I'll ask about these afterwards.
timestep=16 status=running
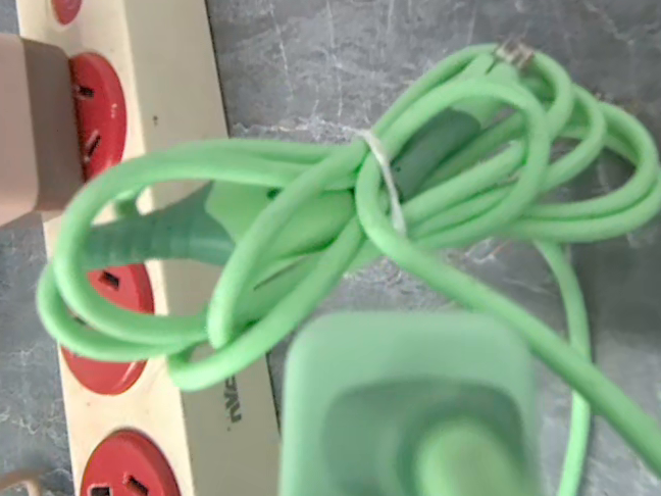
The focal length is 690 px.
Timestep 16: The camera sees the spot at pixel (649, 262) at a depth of 0.125 metres.
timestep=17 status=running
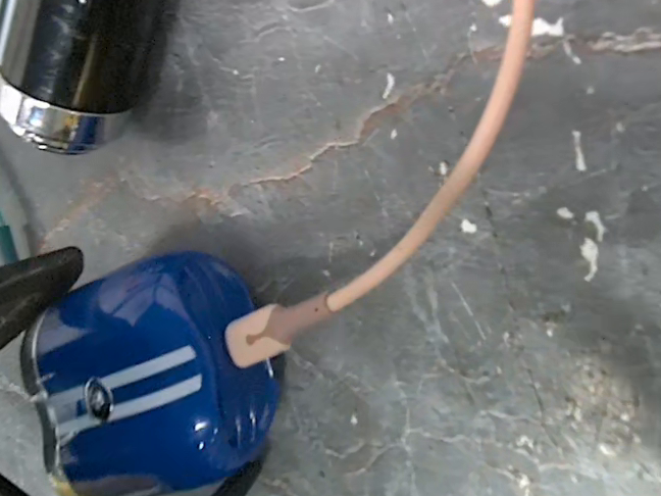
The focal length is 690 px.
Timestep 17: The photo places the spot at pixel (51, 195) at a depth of 0.243 metres.
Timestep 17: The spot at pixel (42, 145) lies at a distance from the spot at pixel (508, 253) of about 0.128 metres.
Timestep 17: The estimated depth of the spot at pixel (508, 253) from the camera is 0.141 metres.
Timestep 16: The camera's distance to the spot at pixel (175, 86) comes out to 0.181 metres.
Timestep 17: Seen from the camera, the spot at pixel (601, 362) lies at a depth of 0.133 metres.
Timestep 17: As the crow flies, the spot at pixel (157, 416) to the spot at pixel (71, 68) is 0.083 metres.
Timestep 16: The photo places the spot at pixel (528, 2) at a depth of 0.137 metres.
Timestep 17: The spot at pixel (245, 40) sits 0.177 metres from the camera.
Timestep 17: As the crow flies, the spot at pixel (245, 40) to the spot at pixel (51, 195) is 0.102 metres.
